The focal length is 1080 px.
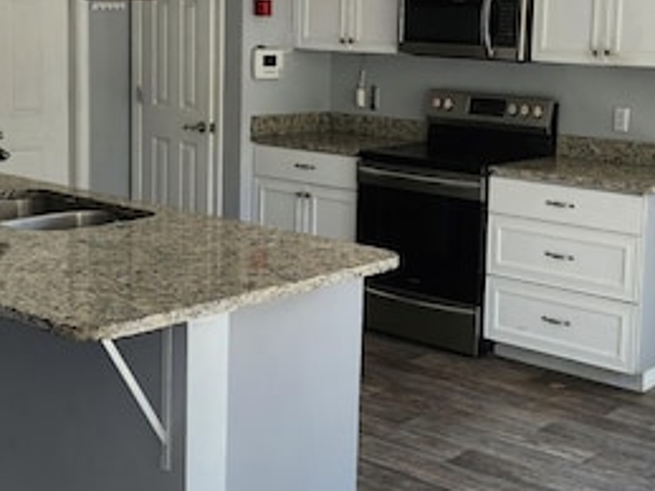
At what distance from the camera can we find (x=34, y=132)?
18.3 feet

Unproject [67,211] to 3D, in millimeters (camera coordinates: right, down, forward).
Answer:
(-832, -115, 3527)

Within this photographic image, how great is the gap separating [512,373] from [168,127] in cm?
231

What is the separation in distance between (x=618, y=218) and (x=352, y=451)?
5.78ft

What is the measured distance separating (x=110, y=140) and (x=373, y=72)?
1472mm

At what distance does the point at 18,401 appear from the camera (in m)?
2.94

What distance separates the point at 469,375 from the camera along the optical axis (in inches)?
184

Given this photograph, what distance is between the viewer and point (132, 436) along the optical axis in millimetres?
2633

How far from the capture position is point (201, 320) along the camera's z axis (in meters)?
2.43

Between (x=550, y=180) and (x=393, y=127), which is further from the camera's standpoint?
(x=393, y=127)

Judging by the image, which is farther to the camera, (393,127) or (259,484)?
(393,127)

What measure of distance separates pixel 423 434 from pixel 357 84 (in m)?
2.41

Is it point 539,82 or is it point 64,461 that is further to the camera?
point 539,82

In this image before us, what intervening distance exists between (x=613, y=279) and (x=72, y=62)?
2995 mm

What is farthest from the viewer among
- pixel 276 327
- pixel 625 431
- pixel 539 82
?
pixel 539 82

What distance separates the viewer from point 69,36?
5.59 meters

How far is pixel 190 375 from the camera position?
97.2 inches

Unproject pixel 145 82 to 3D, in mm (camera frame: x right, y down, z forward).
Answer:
(-979, -887, 5845)

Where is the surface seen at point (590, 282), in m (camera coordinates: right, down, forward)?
(1.10, 0.15, 4.45)

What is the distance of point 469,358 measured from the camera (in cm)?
490

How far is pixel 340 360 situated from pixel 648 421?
1701 millimetres

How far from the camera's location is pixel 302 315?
113 inches

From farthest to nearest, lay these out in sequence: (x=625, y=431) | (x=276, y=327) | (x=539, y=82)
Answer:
1. (x=539, y=82)
2. (x=625, y=431)
3. (x=276, y=327)
